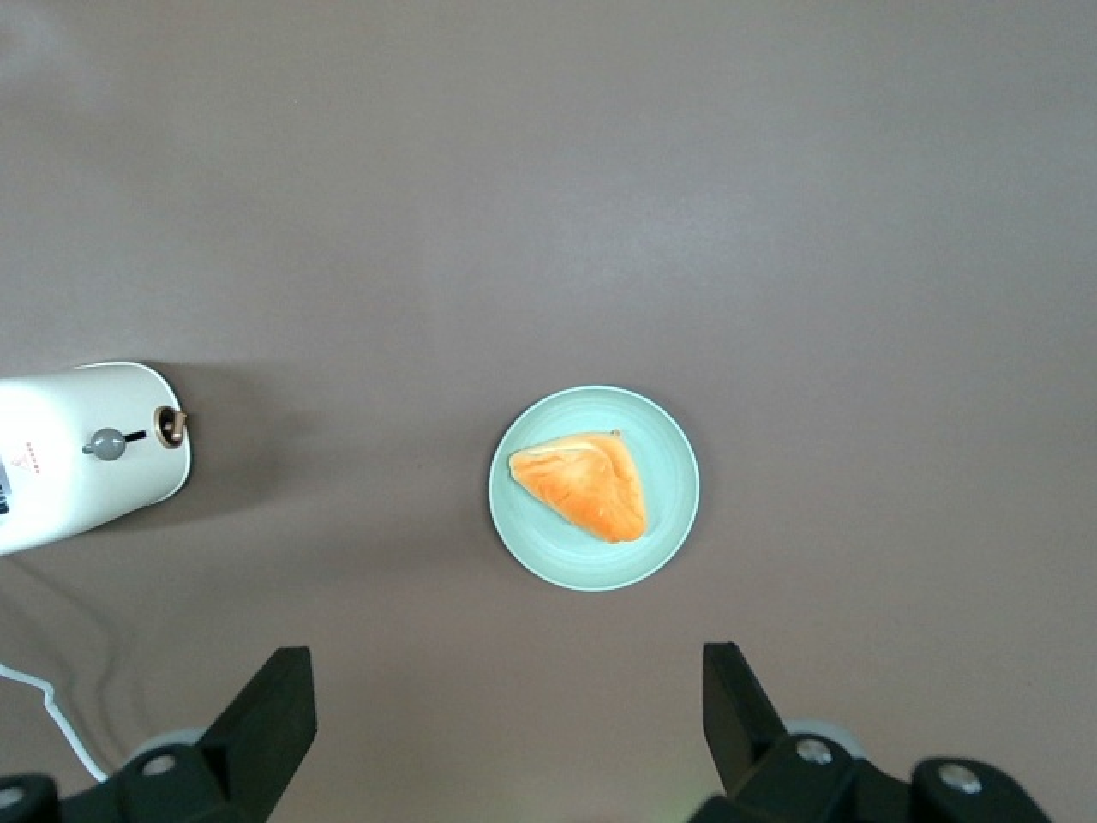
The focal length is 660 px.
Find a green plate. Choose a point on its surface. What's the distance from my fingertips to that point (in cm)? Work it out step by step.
Where the fingertips would meet: pixel (514, 640), depth ≈ 15.5 cm
Green plate: pixel (566, 556), depth ≈ 64.2 cm
Forward = object depth − fingertip depth = 64.2 − 15.5 = 48.7 cm
Right of the fingertips ≈ 2.0 cm
Down from the fingertips ≈ 8.6 cm
Total distance = √(forward² + right² + down²) = √(48.7² + 2.0² + 8.6²) = 49.5 cm
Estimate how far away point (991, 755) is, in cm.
69.2
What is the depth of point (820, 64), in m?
0.599
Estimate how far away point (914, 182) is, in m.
0.613
